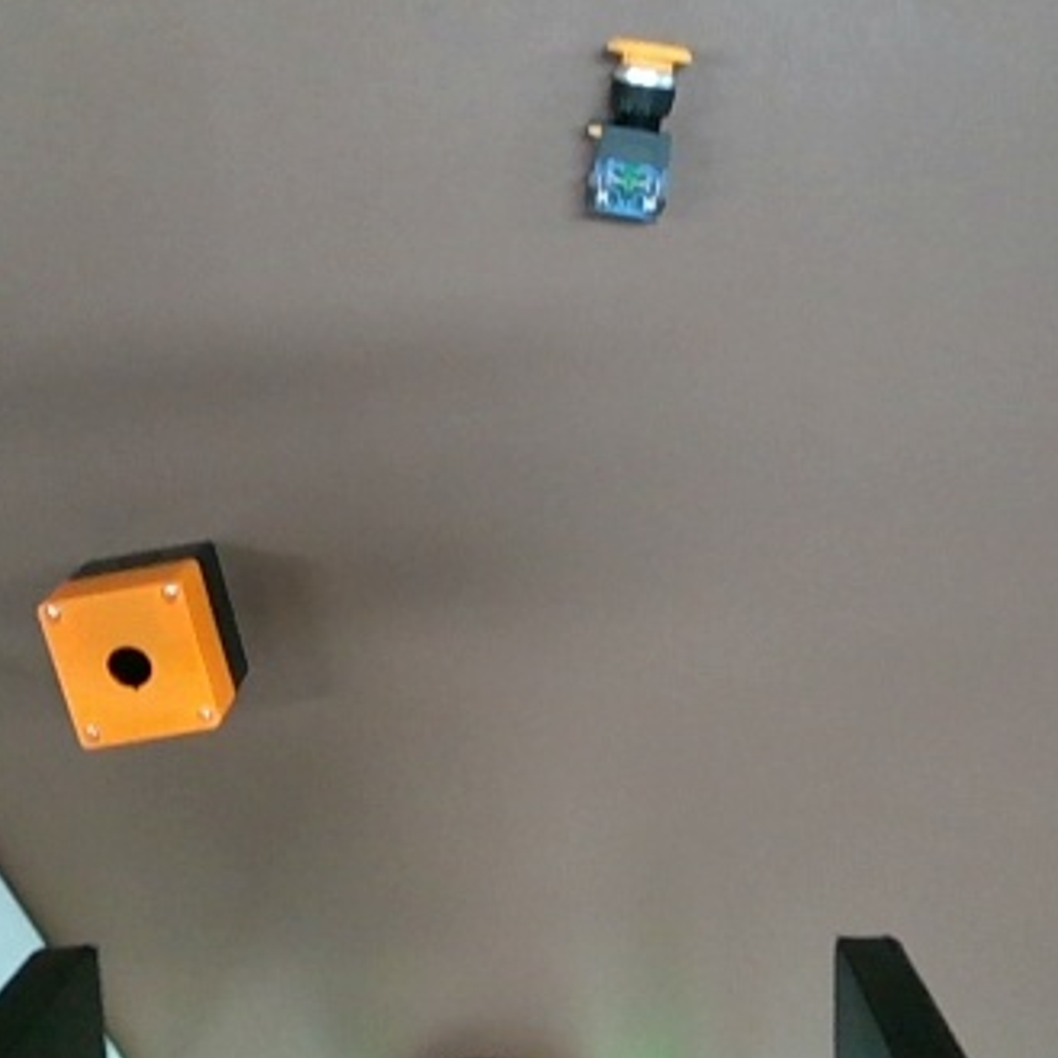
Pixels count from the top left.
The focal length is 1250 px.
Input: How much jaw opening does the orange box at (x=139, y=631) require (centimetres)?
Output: about 8.6 centimetres
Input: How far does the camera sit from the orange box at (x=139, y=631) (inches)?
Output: about 23.4 inches
